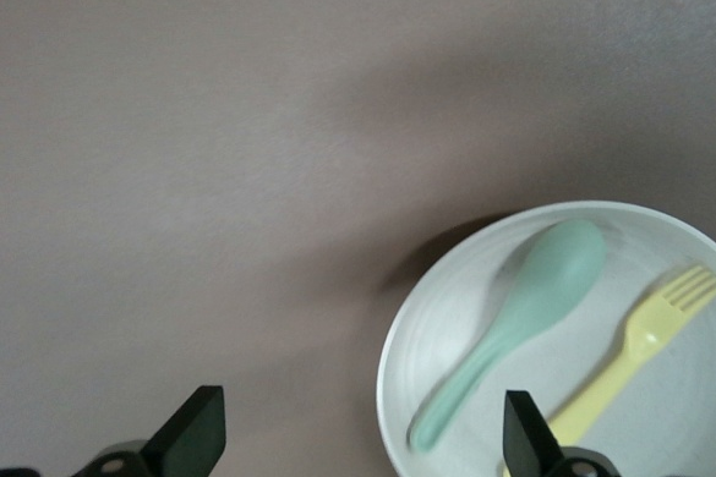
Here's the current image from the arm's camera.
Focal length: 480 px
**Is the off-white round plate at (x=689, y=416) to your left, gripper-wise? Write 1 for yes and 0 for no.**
0

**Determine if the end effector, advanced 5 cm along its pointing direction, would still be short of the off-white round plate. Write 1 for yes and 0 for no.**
1

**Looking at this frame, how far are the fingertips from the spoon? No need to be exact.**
About 12 cm straight-line.

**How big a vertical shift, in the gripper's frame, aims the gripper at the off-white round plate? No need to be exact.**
Looks like 5 cm down.

